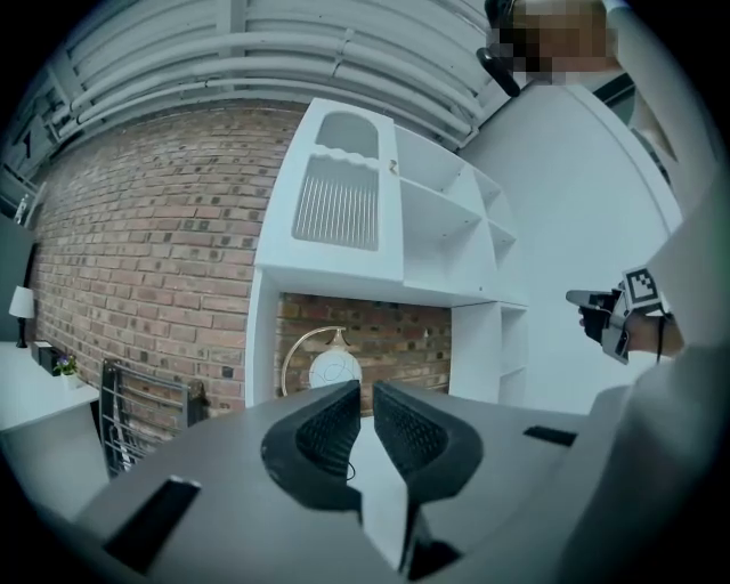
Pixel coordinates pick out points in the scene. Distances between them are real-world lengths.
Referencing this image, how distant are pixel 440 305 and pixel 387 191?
494 mm

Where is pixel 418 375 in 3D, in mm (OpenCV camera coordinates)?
(249, 382, 736)

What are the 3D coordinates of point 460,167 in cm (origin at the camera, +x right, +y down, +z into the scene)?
(46.0, -60.8, 65.6)

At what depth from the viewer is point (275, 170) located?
65.5cm

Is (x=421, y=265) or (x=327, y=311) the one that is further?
(x=421, y=265)

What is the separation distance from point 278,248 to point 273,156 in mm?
746

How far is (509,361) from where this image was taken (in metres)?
0.645

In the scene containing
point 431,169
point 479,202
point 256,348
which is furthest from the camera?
point 431,169

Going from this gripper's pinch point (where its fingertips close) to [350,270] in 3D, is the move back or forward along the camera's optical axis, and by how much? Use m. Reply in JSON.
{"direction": "forward", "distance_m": 0.233}

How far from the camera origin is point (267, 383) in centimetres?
38.2

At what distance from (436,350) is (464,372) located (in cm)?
19.0

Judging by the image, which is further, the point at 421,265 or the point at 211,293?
the point at 421,265

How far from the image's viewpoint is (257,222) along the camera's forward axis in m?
0.603

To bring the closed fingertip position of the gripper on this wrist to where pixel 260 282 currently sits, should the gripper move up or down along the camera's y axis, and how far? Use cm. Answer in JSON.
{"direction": "up", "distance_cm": 7.5}

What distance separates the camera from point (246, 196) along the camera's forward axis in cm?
59.8

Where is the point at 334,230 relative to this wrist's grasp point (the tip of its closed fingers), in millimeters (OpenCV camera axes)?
(-71, -187, 242)

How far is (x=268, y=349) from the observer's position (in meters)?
0.399

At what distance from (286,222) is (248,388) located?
326 mm

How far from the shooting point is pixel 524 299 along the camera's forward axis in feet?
2.014

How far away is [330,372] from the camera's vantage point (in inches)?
14.86

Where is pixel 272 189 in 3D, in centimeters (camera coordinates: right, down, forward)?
(-40.6, -45.7, 64.0)

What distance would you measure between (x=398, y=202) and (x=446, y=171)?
557 millimetres

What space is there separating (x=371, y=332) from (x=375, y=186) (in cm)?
52.1

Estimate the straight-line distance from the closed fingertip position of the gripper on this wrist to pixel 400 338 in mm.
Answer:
657

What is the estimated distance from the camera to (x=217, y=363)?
1.587 ft

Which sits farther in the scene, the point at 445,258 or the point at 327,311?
the point at 445,258

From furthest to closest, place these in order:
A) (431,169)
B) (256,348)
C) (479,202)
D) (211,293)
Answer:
(431,169)
(479,202)
(211,293)
(256,348)
